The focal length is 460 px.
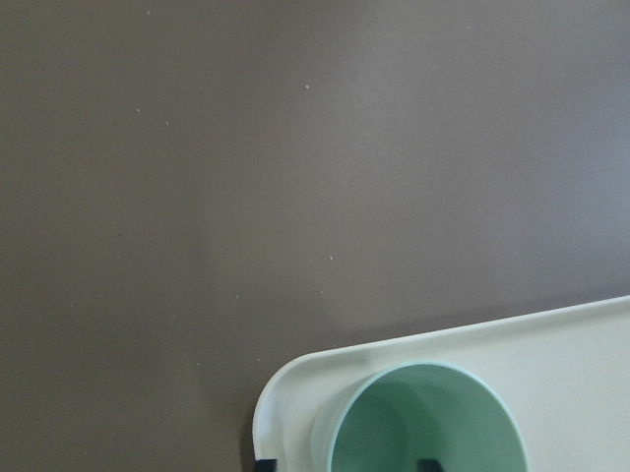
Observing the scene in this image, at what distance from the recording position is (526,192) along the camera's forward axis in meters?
0.295

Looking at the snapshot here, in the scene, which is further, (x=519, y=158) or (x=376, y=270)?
(x=519, y=158)

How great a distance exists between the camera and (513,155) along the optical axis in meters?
0.300

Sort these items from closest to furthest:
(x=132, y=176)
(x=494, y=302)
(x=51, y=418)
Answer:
(x=51, y=418) < (x=132, y=176) < (x=494, y=302)

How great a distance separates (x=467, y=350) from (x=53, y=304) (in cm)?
21.9

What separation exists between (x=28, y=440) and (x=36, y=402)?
0.016 m

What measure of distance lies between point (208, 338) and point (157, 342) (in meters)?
0.025

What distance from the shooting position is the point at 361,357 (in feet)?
0.801

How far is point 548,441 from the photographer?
255 mm

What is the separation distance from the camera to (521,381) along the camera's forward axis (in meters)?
0.260

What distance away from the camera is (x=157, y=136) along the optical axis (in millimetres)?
256

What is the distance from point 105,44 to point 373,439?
10.40 inches

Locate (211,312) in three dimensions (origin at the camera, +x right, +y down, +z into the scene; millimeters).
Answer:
(-54, 38, 238)

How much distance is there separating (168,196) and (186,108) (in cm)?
5.4

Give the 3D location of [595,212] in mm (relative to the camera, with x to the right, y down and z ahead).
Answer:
(184, -17, 301)

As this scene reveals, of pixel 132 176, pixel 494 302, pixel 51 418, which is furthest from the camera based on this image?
pixel 494 302

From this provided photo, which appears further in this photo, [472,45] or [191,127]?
[472,45]

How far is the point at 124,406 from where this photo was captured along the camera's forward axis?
21.9 cm

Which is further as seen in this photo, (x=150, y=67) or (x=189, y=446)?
(x=150, y=67)

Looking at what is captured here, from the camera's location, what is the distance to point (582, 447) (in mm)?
258

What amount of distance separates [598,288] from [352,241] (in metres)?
0.161

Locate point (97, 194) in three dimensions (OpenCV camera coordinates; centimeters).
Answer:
(-11.5, -2.4, 24.2)

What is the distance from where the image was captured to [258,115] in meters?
0.271
